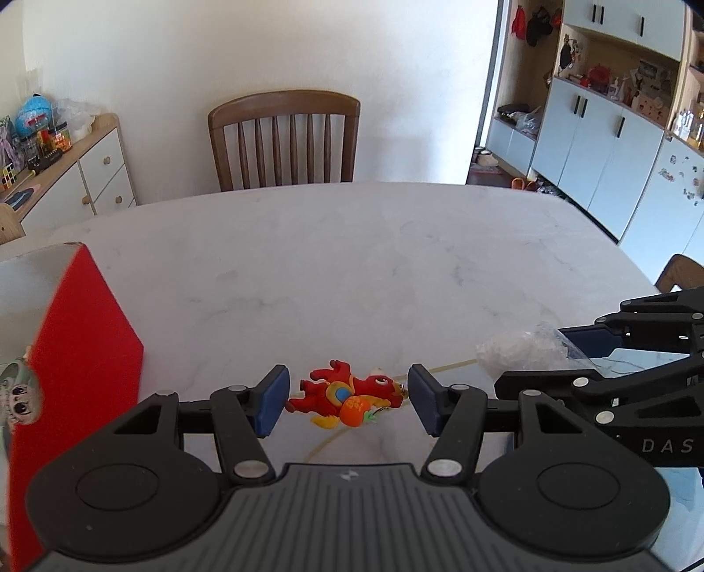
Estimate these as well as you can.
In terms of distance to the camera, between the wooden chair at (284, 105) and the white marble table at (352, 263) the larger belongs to the wooden chair.
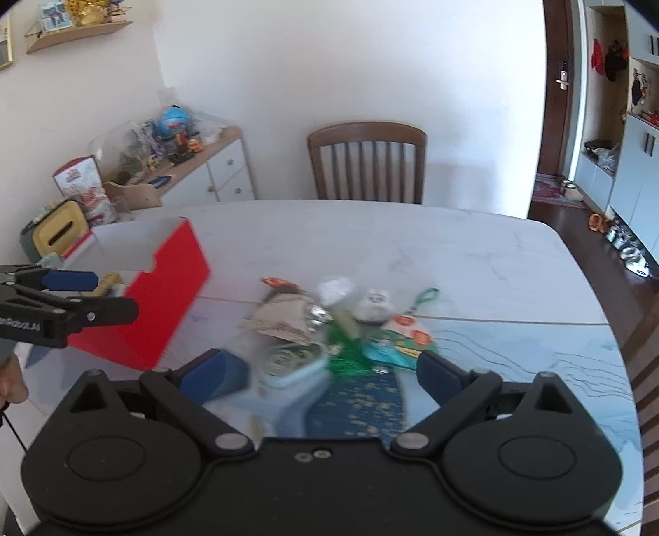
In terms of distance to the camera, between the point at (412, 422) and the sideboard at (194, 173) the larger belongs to the sideboard at (194, 173).
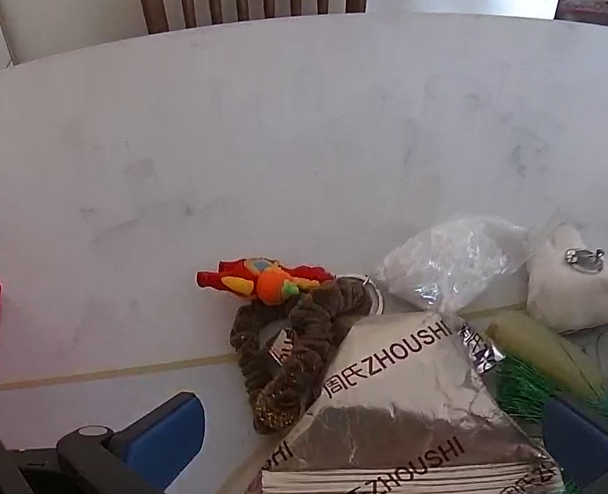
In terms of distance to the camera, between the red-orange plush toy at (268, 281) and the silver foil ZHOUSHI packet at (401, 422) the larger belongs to the red-orange plush toy.
